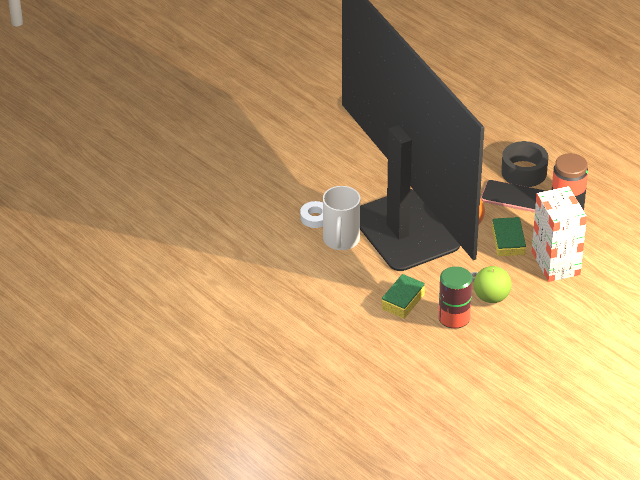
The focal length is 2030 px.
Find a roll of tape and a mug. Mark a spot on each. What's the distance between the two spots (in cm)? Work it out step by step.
Roll of tape: pixel (528, 155), depth: about 455.6 cm
Mug: pixel (341, 217), depth: about 429.4 cm
Offset across the image: about 44.5 cm
Depth offset = 455.6 - 429.4 = 26.2 cm
Total distance = sqrt(offset across the image^2 + depth offset^2) = sqrt(44.5^2 + 26.2^2) = 51.6 cm
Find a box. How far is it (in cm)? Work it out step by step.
Pixel: (558, 234)
Opposite edges: (555, 280), (563, 188)
Size in the image = sqrt((563 - 555)^2 + (280 - 188)^2) = 92 px
Physical size: about 19.6 cm
Distance from the camera = focal length * physical size / size in the image = 2030 * 19.6 / 92 = 432.5 cm
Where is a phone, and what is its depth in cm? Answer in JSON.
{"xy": [510, 195], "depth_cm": 447.3}
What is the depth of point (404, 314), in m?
4.198
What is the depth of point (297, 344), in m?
4.156
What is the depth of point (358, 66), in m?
4.327
